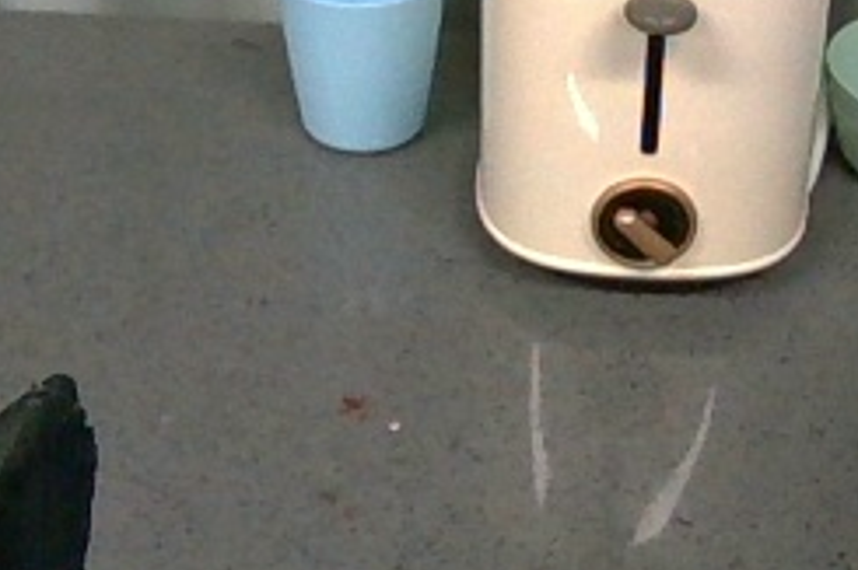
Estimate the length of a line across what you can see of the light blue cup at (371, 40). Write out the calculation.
Actual size ~ 6.5 cm
Edge pixels: (288, 40), (436, 40)
Size in pixels = 436 - 288 = 148 px
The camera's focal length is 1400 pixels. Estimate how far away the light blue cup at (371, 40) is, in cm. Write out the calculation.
Distance from the camera = focal length * actual size / size in pixels = 1400 * 6.5 / 148 = 61.5 cm
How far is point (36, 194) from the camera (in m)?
0.611
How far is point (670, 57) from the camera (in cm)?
49.1
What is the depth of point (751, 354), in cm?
53.3
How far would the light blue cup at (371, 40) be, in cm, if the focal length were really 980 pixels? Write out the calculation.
Distance from the camera = focal length * actual size / size in pixels = 980 * 6.5 / 148 = 43.0 cm
